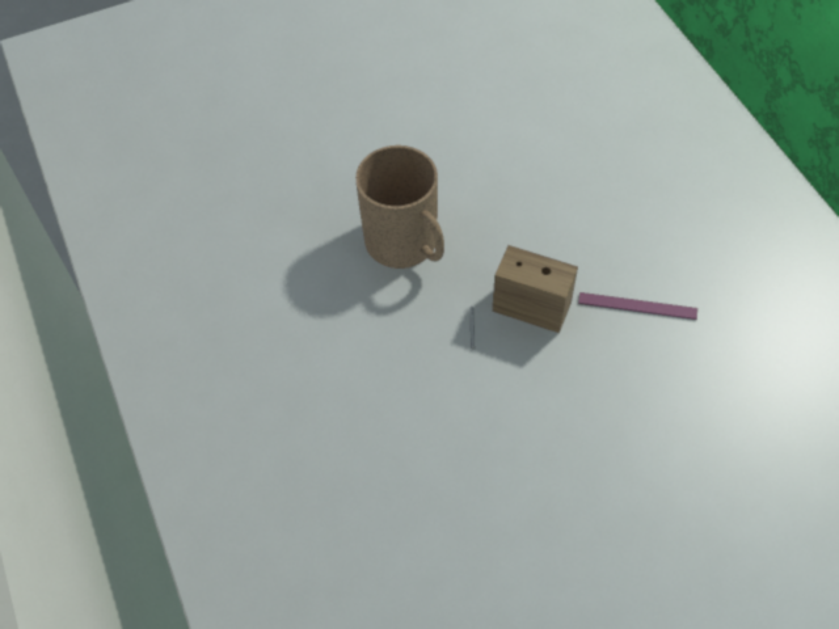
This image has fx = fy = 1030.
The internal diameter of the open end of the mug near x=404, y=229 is 8.0 centimeters.
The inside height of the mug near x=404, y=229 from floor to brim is 10.2 centimeters.
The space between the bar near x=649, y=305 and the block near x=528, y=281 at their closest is 0.7 centimeters.
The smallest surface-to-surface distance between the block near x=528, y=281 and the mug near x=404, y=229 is 6.3 centimeters.
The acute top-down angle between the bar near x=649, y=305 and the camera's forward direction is 78 degrees.
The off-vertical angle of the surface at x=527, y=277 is 89 degrees.
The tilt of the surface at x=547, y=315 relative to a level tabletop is 90 degrees.
